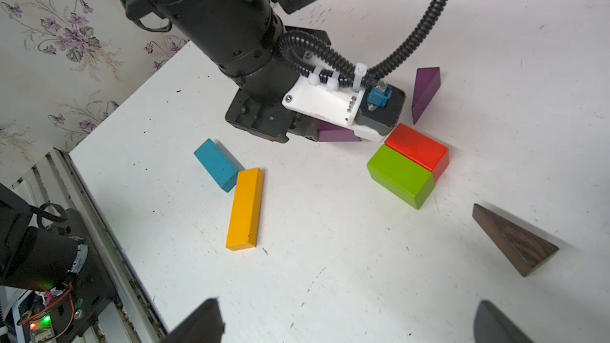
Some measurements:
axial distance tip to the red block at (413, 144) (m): 0.205
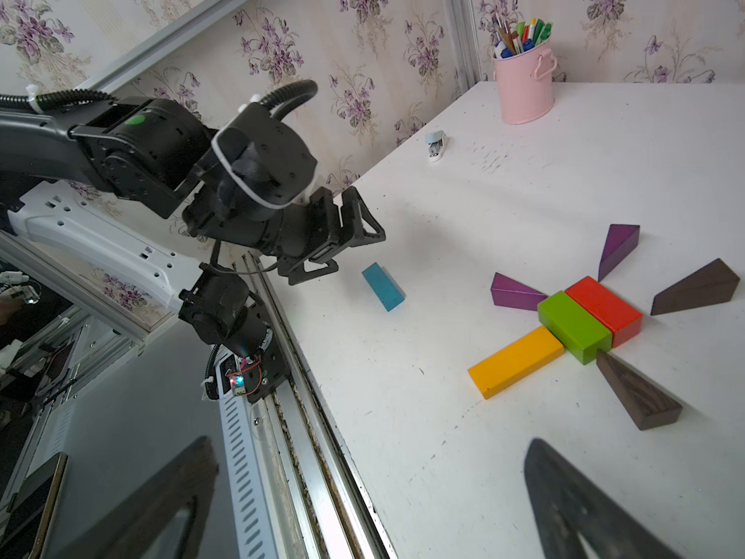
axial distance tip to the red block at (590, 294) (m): 0.213
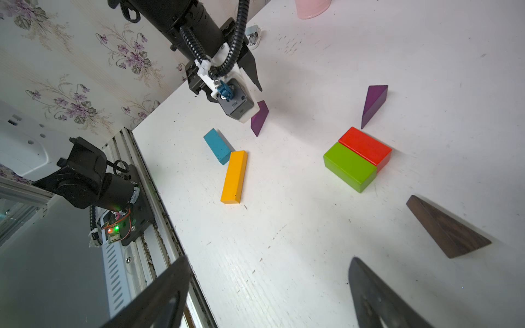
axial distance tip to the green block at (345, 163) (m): 0.156
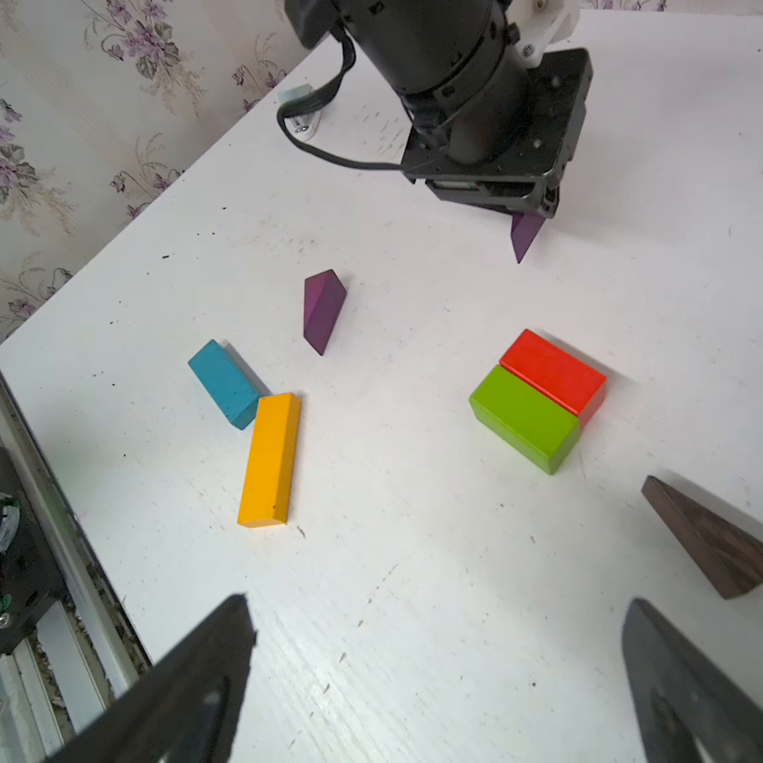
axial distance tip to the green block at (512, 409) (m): 0.161
